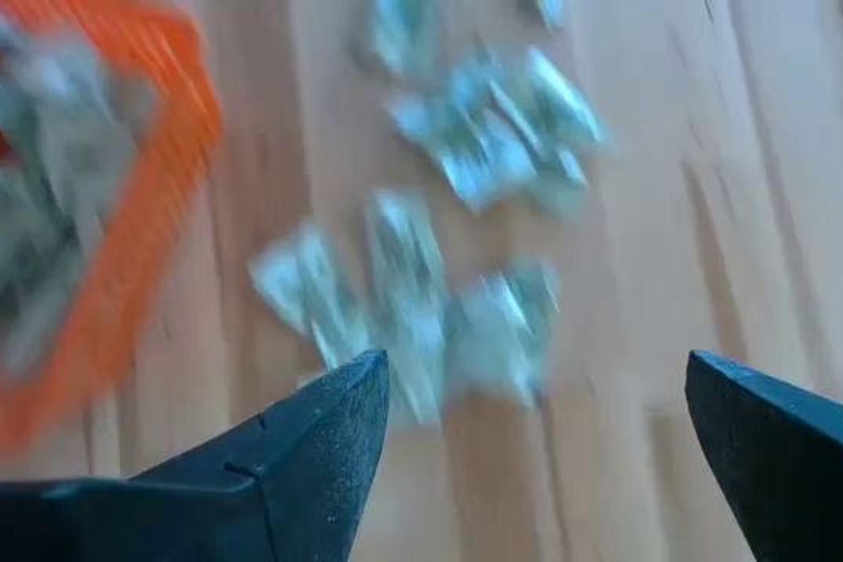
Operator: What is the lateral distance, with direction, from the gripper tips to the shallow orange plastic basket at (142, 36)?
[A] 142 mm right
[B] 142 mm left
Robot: [B]
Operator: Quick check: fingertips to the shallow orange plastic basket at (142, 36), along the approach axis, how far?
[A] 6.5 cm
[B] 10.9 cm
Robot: [B]
